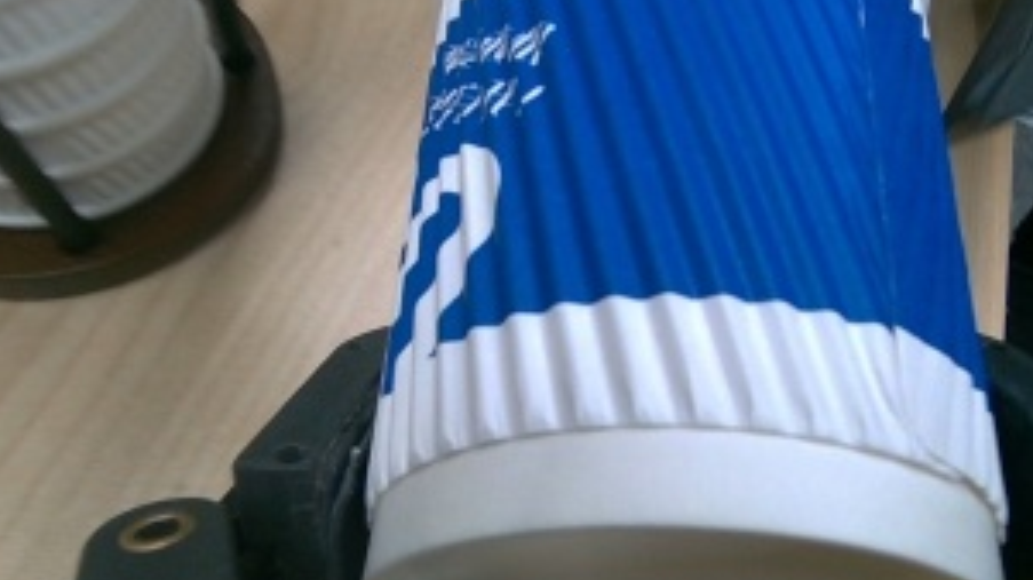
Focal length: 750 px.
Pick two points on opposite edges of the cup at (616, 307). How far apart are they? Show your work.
Actual span ≈ 5.2 cm
Edges: (399, 307), (969, 307)
Apparent span = 969 - 399 = 570 px
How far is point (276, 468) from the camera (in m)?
0.07
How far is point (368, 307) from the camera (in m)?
0.19
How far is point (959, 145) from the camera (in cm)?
26.0
